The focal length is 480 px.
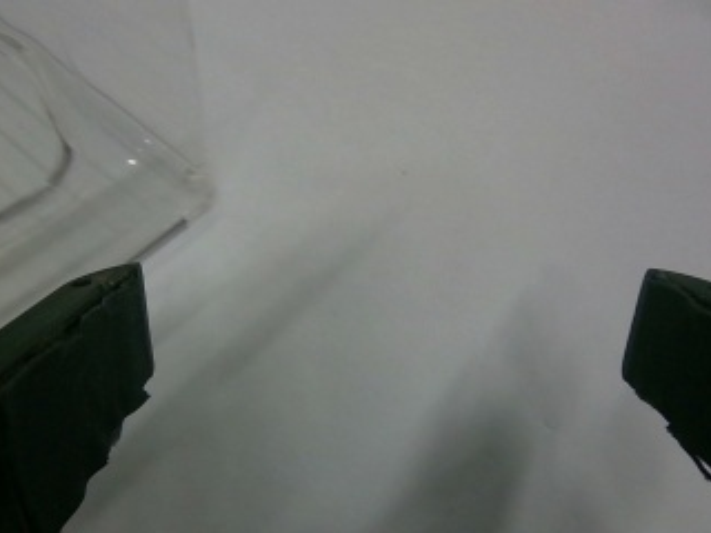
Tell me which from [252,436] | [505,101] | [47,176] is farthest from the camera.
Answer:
[505,101]

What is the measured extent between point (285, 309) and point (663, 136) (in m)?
0.160

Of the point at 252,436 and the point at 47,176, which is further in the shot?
the point at 47,176

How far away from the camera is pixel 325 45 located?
0.603ft

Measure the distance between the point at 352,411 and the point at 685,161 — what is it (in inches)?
6.21

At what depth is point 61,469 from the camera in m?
0.064

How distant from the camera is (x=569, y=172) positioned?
0.553ft

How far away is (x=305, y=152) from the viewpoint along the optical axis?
0.506 feet

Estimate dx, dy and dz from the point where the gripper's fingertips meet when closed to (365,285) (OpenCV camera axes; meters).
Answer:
(-0.004, -0.002, 0.019)

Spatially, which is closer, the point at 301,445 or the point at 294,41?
the point at 301,445

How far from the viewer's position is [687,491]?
0.118 meters

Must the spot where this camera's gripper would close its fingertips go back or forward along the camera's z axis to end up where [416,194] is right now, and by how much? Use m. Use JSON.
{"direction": "forward", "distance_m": 0.039}

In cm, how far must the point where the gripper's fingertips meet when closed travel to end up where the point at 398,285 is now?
2.2

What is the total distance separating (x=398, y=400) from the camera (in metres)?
0.118

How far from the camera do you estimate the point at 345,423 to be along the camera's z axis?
114mm

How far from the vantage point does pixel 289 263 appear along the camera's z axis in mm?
133

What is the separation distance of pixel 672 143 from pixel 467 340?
0.409 ft

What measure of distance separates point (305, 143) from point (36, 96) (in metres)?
0.086

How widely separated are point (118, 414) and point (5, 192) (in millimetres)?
90

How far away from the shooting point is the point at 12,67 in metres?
0.154

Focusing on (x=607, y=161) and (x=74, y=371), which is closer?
(x=74, y=371)

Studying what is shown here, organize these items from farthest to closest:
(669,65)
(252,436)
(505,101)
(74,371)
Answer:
(669,65) → (505,101) → (252,436) → (74,371)

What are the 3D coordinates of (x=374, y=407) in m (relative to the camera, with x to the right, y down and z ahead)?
(0.004, 0.034, 0.116)

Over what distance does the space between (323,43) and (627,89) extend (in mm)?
124

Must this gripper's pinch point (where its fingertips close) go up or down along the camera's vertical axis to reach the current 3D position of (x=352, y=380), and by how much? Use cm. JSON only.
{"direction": "down", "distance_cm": 2.1}

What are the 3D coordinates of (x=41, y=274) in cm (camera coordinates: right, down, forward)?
(-8.0, 0.2, 12.0)

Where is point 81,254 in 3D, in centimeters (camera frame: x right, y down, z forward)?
(-7.2, -0.3, 12.4)
